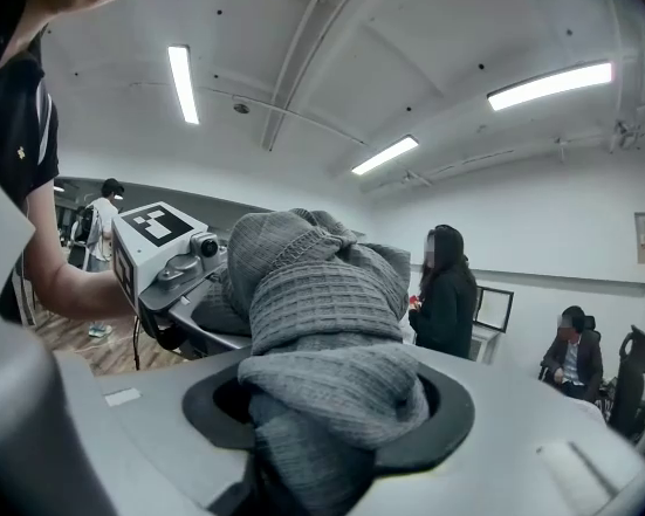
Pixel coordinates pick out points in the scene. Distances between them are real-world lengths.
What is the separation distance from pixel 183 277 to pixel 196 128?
4159 mm

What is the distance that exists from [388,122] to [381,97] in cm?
46.5

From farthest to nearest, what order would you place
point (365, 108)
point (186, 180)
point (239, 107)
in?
point (186, 180), point (365, 108), point (239, 107)

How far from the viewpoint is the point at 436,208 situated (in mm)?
2867

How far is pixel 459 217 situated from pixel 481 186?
624 millimetres

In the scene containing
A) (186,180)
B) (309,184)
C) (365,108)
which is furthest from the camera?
(309,184)

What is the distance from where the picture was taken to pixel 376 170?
3.44 metres

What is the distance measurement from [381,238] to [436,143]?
2395mm

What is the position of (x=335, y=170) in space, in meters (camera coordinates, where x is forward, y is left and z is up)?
(3.706, -0.286, 1.981)

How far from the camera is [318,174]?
3.74 meters

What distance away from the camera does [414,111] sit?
1.77m

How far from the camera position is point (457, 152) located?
6.853 feet

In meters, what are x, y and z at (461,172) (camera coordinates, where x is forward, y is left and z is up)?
(2.341, -2.376, 1.446)

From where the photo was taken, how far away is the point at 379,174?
3.58 m

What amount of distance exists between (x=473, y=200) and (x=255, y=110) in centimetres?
383.7

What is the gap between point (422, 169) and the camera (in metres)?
2.74

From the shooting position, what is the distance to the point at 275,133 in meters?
2.67

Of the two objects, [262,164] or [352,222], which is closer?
[262,164]

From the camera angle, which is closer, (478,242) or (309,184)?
(478,242)

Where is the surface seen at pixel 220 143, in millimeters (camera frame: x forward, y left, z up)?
(2772, 1987, 2206)

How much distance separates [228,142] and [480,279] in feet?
16.62

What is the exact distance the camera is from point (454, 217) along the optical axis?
255.4 cm

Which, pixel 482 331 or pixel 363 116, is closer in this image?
pixel 482 331
